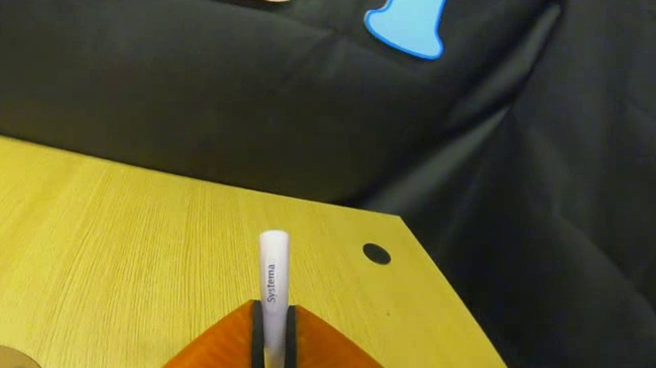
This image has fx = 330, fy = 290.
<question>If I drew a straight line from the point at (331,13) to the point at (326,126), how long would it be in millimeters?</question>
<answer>228</answer>
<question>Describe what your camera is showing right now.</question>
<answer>My orange-and-black gripper is holding a slim white object marked "Systema" above a yellowish wood-grain tabletop. The table has a dark round spot near its right edge, and part of a tan object shows at the lower left. Behind the table is a dark fabric-like backdrop, with a light blue shape and a sliver of something tan at the top.</answer>
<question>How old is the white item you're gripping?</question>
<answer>I can't tell from a photo.</answer>
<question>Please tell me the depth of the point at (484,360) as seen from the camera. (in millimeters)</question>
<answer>375</answer>
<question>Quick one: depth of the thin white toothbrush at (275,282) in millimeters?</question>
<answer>128</answer>
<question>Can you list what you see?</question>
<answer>I see my orange gripper fingers, a slim white item, a yellowish wooden table with a dark round spot, a dark backdrop, a light blue shape and parts of two tan objects.</answer>
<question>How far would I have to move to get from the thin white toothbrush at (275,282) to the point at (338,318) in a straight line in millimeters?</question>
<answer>286</answer>
